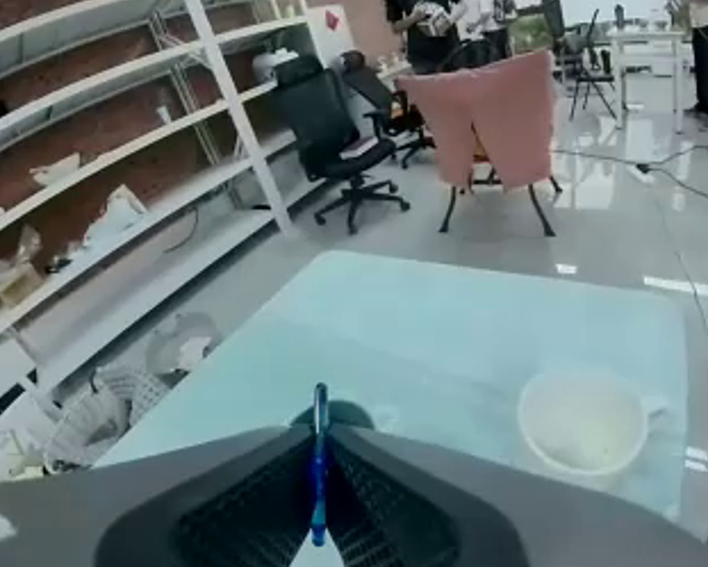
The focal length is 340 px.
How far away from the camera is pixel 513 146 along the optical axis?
4.481ft

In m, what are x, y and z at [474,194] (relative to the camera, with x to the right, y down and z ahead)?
(0.786, -0.567, 2.125)

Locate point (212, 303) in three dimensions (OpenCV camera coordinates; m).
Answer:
(-0.840, 0.128, 1.938)

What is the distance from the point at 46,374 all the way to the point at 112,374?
3.941 ft

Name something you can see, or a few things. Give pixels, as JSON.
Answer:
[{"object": "stick", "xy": [319, 477]}]

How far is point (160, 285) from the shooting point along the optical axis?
1987mm

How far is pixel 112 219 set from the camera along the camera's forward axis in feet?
5.46

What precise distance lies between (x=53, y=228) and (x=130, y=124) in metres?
0.92

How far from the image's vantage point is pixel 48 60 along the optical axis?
147.8 centimetres

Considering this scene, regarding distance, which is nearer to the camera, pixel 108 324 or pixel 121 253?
pixel 108 324

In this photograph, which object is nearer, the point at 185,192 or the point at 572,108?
the point at 185,192

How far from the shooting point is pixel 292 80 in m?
2.14

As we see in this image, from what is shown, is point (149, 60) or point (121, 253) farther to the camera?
point (121, 253)

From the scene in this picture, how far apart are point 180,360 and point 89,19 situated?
6.712 ft

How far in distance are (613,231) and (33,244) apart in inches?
116.09

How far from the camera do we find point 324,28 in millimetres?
2513

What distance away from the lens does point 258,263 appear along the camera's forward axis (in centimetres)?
219.3

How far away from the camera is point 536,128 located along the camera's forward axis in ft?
4.25
